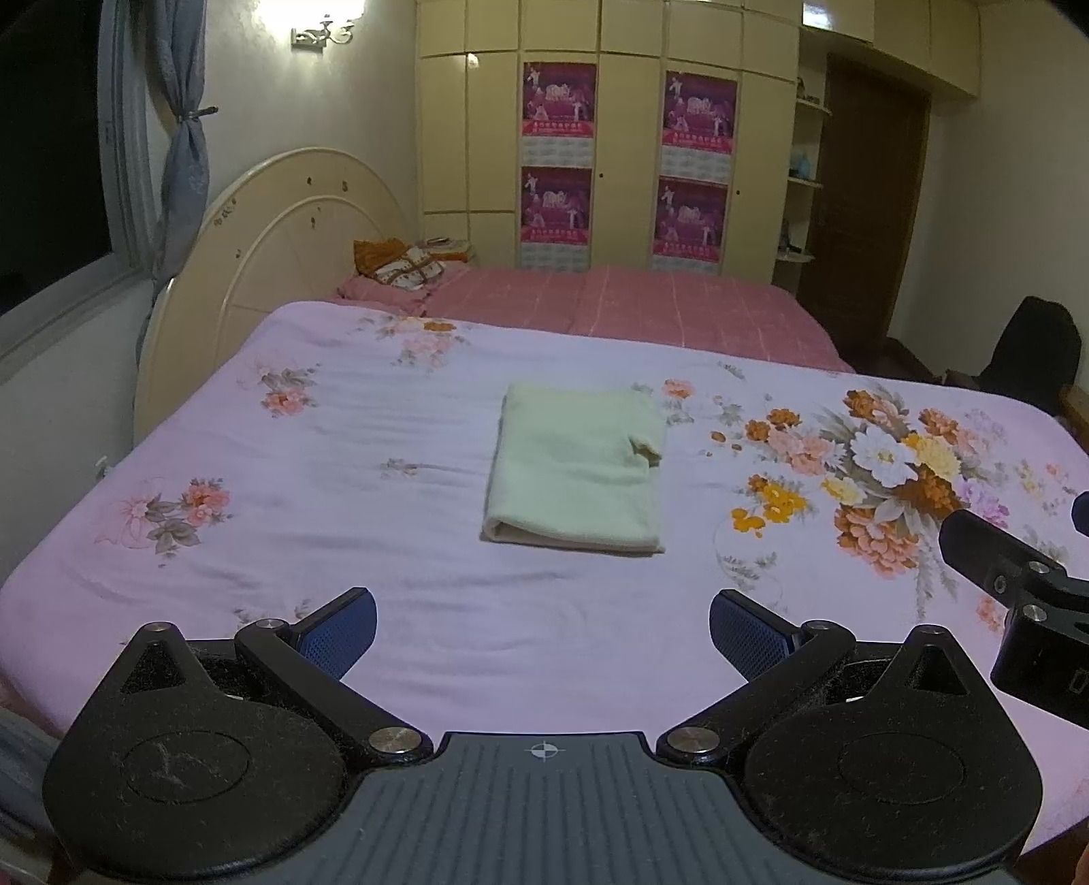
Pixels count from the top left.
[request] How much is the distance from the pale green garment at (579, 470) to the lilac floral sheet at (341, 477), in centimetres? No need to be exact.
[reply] It's about 28cm.
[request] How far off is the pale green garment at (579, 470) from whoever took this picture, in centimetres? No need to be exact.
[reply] 57cm.
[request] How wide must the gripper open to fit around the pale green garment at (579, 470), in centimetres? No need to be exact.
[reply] 19cm wide.
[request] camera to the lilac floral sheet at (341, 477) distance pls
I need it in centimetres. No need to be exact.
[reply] The camera is 57cm from the lilac floral sheet at (341, 477).
